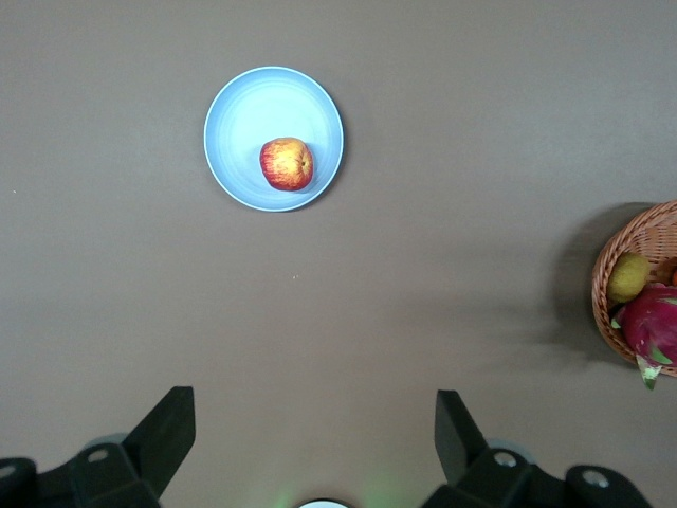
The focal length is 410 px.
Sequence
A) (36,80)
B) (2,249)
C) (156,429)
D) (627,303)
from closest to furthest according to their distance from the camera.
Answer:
(156,429)
(627,303)
(36,80)
(2,249)

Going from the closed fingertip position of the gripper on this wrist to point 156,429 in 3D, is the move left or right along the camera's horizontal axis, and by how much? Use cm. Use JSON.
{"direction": "left", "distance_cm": 4.4}

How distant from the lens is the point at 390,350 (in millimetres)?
647

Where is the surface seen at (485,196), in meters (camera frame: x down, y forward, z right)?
(-0.092, 0.603, 0.211)

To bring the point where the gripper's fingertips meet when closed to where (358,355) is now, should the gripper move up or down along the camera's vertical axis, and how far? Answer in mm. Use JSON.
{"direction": "down", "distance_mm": 91}

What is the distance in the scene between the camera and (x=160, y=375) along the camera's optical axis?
0.671 meters

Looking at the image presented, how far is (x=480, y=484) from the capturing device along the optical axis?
0.093m

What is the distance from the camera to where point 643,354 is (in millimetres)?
527

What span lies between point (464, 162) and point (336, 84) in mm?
217

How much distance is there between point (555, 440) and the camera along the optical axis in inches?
25.96

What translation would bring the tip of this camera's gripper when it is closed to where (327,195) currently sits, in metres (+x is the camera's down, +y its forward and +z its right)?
(-0.156, 0.448, -0.011)

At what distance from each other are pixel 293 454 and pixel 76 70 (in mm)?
685

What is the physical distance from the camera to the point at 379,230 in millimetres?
618

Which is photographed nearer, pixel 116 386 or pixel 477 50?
pixel 477 50

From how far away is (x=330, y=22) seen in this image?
57.3cm

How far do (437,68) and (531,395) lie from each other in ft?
1.705

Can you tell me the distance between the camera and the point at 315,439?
0.677 metres

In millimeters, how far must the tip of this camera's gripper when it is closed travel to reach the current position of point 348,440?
564

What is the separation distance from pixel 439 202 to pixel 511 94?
180 millimetres

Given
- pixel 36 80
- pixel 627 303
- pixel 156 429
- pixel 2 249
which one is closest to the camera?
pixel 156 429

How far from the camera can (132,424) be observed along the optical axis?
0.688 m

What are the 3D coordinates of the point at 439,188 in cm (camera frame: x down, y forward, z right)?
(-10.3, 60.4, 14.4)

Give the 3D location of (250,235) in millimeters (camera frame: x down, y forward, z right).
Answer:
(-35, 627, -140)

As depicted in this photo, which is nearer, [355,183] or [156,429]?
[156,429]

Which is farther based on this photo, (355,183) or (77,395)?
(77,395)

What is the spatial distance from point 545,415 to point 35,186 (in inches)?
34.63

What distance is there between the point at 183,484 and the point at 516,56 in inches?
33.86
